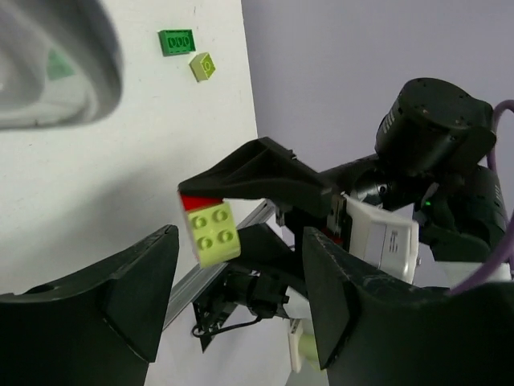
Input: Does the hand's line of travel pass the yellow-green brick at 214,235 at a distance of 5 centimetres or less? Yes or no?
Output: no
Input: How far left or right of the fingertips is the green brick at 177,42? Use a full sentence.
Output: The lateral offset of the green brick at 177,42 from the gripper fingertips is 10.5 centimetres to the left.
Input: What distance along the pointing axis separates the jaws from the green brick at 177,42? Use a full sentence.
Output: The forward offset of the green brick at 177,42 from the gripper's fingertips along the tool axis is 38.5 centimetres.
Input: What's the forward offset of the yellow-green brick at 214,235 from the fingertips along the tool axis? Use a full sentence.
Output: The fingertips would draw even with the yellow-green brick at 214,235 after a forward move of 4.5 centimetres.
